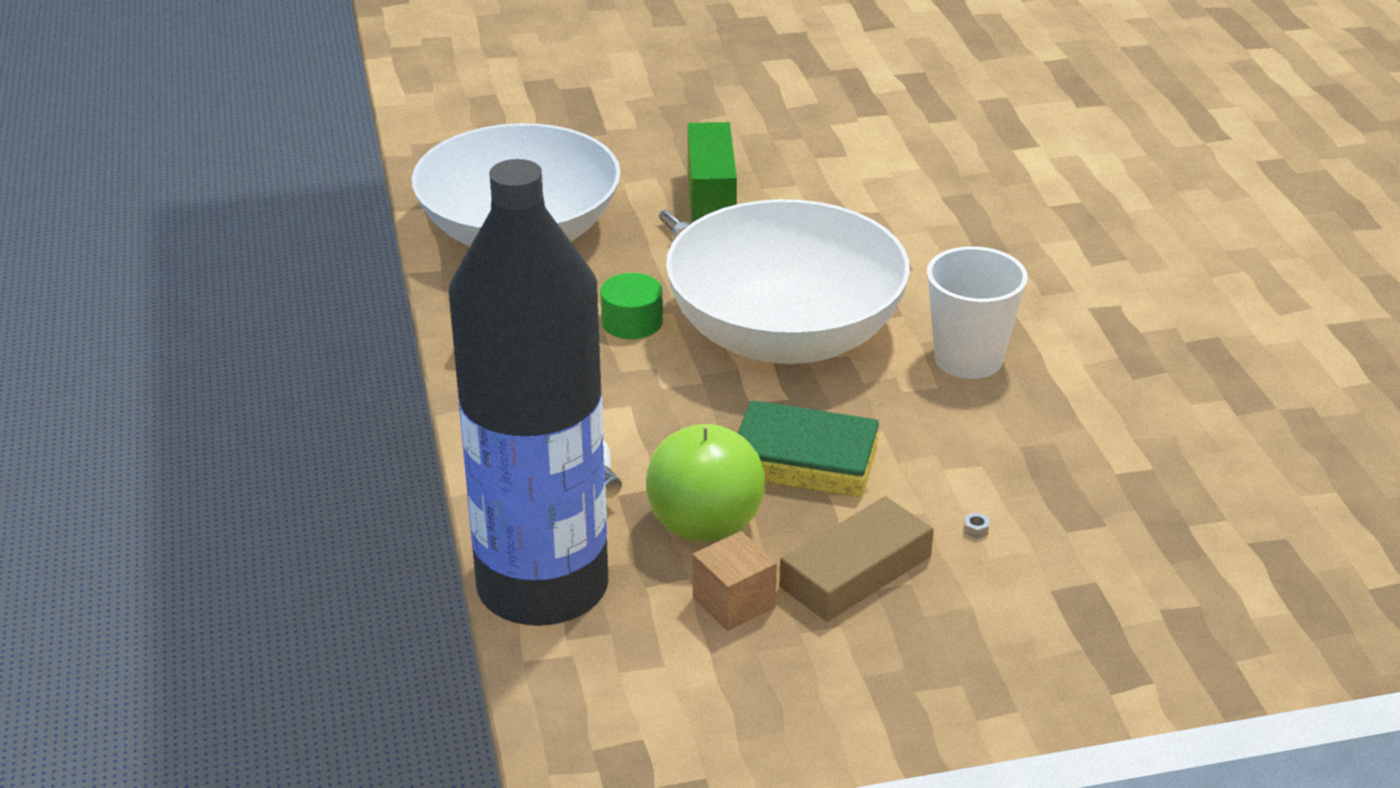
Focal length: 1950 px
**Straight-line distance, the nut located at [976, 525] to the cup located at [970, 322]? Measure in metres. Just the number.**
0.17

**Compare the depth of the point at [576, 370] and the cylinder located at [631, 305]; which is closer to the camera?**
point at [576, 370]

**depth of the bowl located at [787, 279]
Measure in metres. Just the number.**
1.56

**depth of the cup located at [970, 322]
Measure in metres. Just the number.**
1.43

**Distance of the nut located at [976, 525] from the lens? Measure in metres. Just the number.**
1.34

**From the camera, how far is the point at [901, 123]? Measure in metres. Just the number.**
1.79

